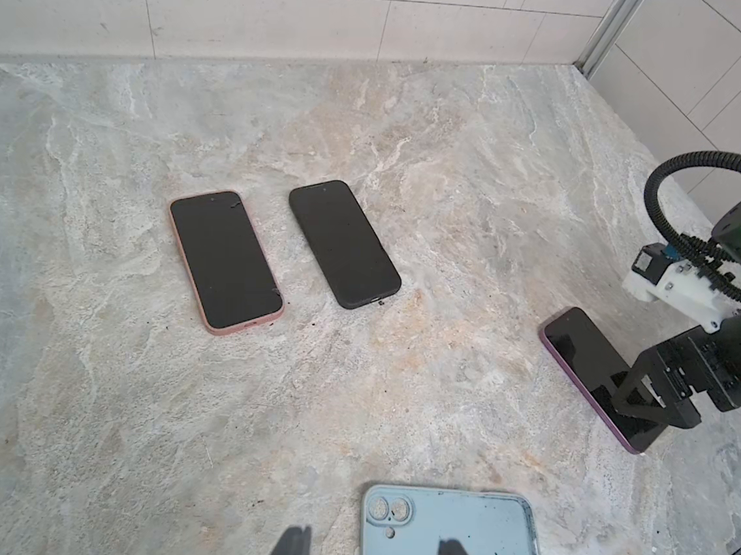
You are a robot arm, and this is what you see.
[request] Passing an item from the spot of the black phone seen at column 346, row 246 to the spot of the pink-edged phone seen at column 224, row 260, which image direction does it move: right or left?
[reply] left
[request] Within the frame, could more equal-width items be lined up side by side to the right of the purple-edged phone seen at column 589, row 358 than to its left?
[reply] no
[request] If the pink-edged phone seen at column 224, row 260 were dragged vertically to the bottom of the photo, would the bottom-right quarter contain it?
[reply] no
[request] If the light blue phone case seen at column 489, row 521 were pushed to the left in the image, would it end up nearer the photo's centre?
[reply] yes
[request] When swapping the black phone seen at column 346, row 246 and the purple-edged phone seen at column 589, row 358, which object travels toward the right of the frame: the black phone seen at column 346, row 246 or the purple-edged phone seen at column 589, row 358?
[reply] the black phone
